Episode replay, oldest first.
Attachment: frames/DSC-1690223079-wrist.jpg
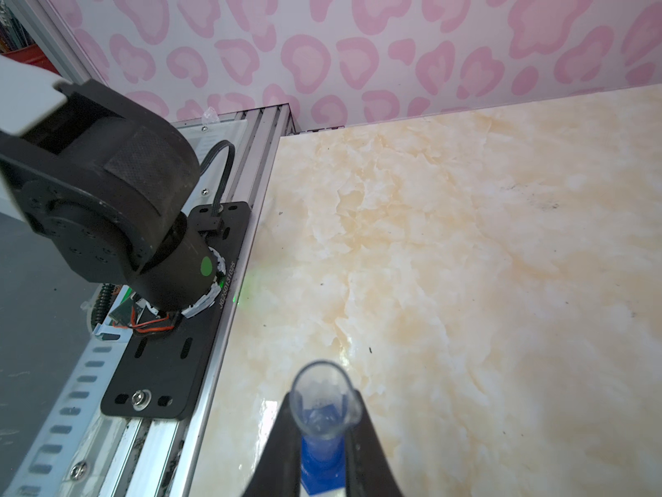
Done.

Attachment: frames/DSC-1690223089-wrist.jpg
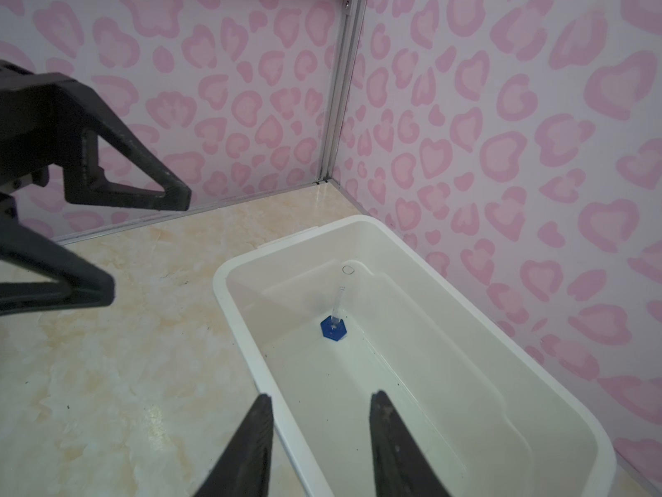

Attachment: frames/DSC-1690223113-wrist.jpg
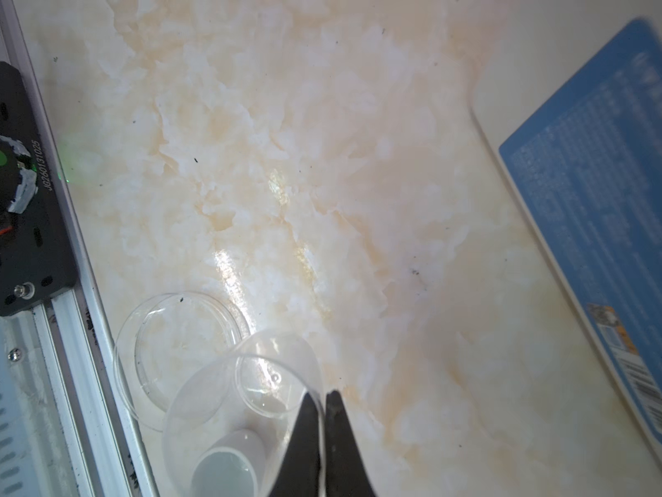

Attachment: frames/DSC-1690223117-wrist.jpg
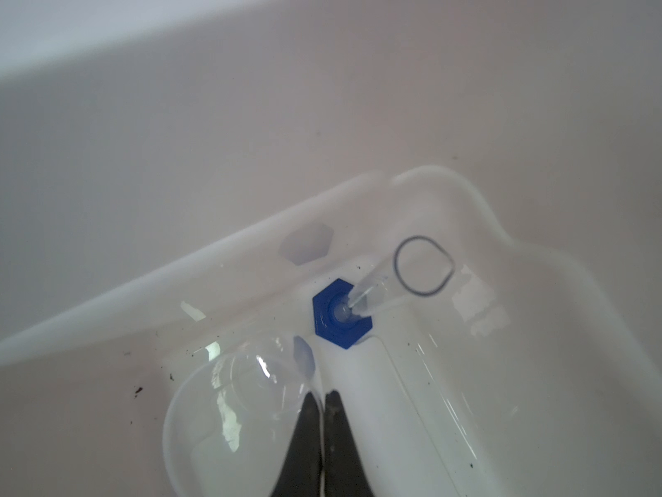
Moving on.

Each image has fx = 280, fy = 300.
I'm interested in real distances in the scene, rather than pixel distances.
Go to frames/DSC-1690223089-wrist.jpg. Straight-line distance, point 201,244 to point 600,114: 63.0 centimetres.
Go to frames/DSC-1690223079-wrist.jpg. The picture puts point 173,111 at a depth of 46.2 centimetres.
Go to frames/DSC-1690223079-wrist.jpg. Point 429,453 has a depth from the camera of 16.2 centimetres.
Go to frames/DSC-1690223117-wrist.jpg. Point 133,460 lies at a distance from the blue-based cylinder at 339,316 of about 14.6 centimetres.
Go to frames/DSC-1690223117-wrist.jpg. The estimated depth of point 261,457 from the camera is 16.6 centimetres.
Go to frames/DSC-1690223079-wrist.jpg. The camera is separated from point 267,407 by 18.7 centimetres.
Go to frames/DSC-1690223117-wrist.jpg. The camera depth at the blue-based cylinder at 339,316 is 18.8 centimetres.
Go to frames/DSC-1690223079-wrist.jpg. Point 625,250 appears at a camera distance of 21.9 centimetres.
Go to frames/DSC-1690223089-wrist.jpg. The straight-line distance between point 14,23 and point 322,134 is 56.8 centimetres.
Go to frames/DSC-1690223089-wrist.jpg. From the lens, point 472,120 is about 47.8 centimetres away.
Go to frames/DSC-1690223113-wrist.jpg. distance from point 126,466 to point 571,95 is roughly 34.8 centimetres
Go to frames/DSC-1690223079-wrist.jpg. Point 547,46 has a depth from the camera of 38.3 centimetres.
